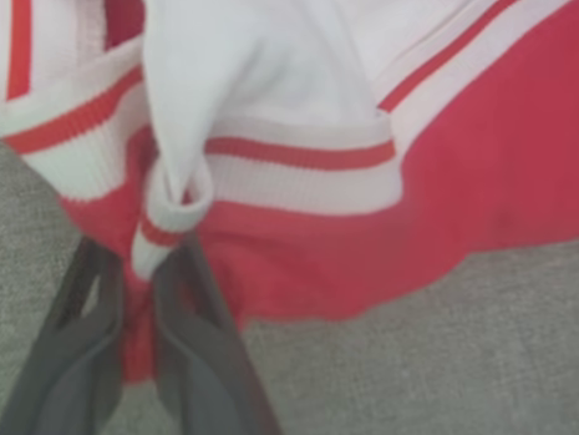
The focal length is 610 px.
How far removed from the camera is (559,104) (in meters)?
0.16

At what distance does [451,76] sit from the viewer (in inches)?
6.01

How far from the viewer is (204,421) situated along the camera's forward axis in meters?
0.07

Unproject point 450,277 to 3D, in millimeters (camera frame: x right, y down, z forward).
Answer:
(39, 14, 164)

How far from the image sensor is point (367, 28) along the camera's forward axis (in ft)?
0.50

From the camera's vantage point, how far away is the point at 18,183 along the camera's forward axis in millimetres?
129

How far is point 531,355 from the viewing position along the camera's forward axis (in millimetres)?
169

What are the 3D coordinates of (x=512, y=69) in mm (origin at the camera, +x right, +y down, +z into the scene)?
(52, -36, 157)

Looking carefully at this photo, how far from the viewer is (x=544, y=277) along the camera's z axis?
0.17 meters

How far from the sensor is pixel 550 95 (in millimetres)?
161

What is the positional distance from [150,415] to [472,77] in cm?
10.8

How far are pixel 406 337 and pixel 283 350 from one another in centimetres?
3.2

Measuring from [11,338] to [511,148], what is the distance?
12.3 cm

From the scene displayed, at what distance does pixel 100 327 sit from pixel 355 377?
0.294 ft

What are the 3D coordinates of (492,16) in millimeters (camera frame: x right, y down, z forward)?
(48, -48, 156)

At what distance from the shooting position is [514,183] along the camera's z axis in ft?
0.52
